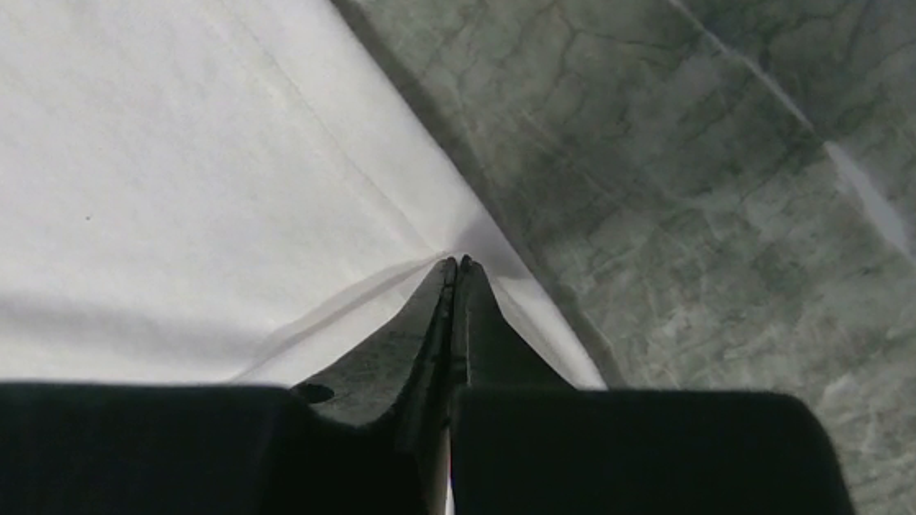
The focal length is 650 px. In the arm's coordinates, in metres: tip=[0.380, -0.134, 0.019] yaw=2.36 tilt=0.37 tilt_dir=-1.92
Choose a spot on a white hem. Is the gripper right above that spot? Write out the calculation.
White hem: at (143, 135)
Where the gripper would land: (464, 259)
Gap right in the picture ≈ -0.076 m
Gap up in the picture ≈ 0.029 m
Picture right, in the arm's axes = (cos(yaw), sin(yaw)) = (cos(2.36), sin(2.36)) = (-0.710, 0.704)
Picture up, in the arm's axes = (-sin(yaw), cos(yaw)) = (-0.704, -0.710)
Move = gap right × picture right + gap up × picture up = -0.076 × (-0.710, 0.704) + 0.029 × (-0.704, -0.710) = (0.034, -0.074) m
New position = tip + move = (0.380, -0.134) + (0.034, -0.074) = (0.414, -0.208) m
Distance to move = √(0.034² + (-0.074)²) = 0.081 m
Lined up (within 0.02 m)? 0.081 ≥ 0.02, so no
